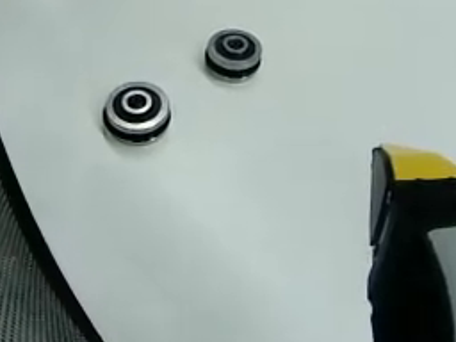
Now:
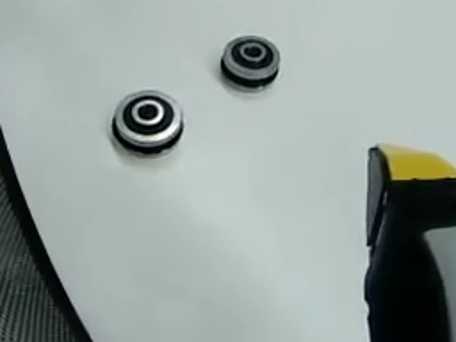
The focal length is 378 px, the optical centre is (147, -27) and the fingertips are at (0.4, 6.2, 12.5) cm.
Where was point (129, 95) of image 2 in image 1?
[118, 86]
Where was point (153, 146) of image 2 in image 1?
[141, 134]
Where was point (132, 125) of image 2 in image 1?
[122, 114]
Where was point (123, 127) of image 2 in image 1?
[113, 116]
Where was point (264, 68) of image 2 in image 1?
[246, 59]
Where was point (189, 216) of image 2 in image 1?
[179, 201]
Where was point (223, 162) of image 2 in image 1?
[211, 153]
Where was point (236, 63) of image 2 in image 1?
[219, 54]
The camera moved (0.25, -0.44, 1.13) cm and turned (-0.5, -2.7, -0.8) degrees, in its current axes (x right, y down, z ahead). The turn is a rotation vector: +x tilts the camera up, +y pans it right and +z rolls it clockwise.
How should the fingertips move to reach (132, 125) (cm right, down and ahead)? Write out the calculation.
Match in image 1: (122, 114)
Lens distortion: small
Without the rotation = (122, 114) rotated by (0.5, 2.7, 0.8) degrees = (138, 110)
Shift in y = 110 − 125 = -15 px
Pixels from centre = 110 − (-27) = 137 px
Depth = (focal length × move down − pixels from centre × move ahead) ÷ shift = (378 × (-0.44) − 137 × 1.13) ÷ (-15) = (-166.32 − 154.81) ÷ (-15) = -321.13 ÷ (-15) = 21.4 cm
Right of the camera ≈ -0.9 cm
Down from the camera ≈ 9.1 cm
Offset = (right, down, depth) − fingertips = (-0.9, 9.1, 21.4) − (0.4, 6.2, 12.5) = (-1.3, 2.9, 8.9) cm
Between the fingers? no
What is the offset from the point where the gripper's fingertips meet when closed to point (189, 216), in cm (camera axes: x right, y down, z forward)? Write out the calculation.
Match in image 1: (179, 201)
Lens distortion: too large to triangulate
Depth by eye ≈ 17.6 cm
Right of the camera ≈ 2.3 cm
Down from the camera ≈ 13.3 cm
Offset = (right, down, depth) − fingertips = (2.3, 13.3, 17.6) − (0.4, 6.2, 12.5) = (1.9, 7.1, 5.1) cm
Between the fingers? no
